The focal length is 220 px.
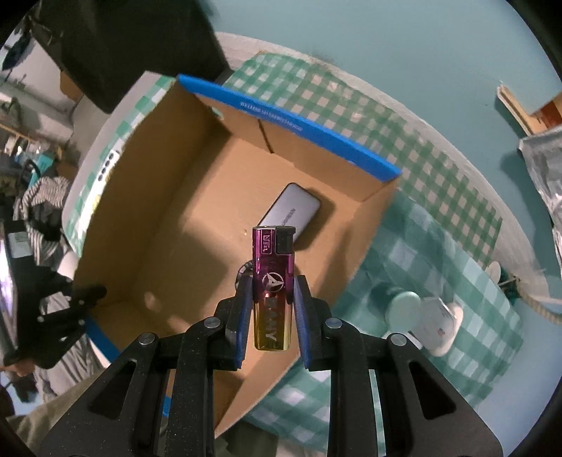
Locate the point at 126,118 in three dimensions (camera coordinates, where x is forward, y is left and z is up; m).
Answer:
(0.308, 0.281, 0.211)

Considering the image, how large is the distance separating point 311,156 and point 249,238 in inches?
4.68

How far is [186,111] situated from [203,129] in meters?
0.046

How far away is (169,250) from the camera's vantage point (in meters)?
0.269

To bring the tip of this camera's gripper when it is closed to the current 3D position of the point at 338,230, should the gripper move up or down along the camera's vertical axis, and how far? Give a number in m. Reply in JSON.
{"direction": "up", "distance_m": 0.034}

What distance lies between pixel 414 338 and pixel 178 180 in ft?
1.200

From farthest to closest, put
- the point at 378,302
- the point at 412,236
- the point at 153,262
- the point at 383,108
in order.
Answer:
the point at 383,108 > the point at 153,262 > the point at 412,236 > the point at 378,302

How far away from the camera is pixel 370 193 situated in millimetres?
194

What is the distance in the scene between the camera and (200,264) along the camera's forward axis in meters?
0.262

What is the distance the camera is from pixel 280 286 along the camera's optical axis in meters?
0.110

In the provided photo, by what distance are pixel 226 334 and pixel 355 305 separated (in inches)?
8.04

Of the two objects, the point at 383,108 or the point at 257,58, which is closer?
the point at 383,108

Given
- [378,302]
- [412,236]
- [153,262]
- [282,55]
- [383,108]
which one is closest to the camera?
[378,302]

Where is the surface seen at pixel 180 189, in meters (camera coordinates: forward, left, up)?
(0.274, 0.126, 0.053)

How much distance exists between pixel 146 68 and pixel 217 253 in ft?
2.605

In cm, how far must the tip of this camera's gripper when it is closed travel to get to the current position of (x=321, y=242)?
13.0

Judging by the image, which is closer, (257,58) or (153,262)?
(153,262)

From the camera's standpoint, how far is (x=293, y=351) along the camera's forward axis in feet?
0.476

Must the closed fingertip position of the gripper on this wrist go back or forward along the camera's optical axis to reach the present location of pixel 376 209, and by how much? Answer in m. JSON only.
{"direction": "forward", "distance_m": 0.026}

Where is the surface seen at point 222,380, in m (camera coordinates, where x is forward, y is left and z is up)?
(0.242, 0.069, -0.213)

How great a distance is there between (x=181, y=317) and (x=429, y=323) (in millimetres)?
319

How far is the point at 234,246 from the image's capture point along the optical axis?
10.14 inches

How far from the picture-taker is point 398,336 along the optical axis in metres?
0.064

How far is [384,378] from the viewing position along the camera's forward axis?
54 millimetres

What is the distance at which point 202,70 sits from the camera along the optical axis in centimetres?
78.0

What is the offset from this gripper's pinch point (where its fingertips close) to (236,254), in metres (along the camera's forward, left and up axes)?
(0.127, 0.044, 0.005)

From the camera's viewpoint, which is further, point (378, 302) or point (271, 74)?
point (271, 74)
